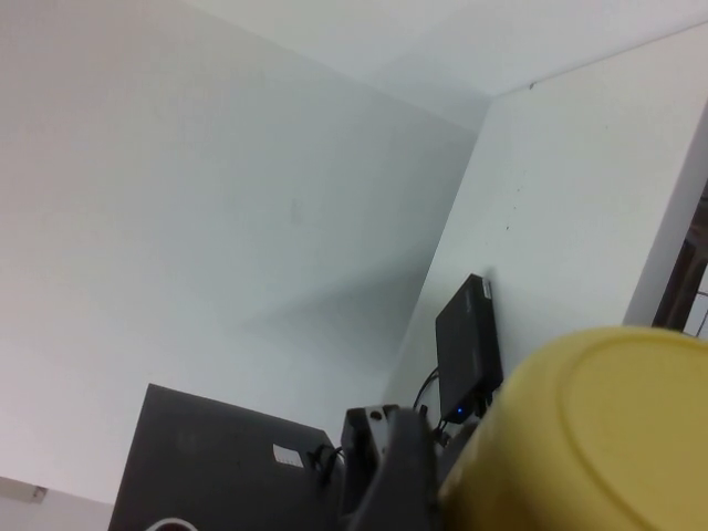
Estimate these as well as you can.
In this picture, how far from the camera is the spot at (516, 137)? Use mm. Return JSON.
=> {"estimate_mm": 1038}
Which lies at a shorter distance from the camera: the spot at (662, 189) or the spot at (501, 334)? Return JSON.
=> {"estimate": "spot at (662, 189)"}
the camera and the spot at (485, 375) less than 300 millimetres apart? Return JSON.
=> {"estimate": false}
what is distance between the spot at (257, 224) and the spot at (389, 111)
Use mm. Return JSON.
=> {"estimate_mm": 330}
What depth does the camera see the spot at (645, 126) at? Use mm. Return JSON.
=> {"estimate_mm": 723}
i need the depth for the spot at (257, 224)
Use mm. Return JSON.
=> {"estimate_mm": 1213}
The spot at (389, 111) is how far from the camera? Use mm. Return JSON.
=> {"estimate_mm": 1261}
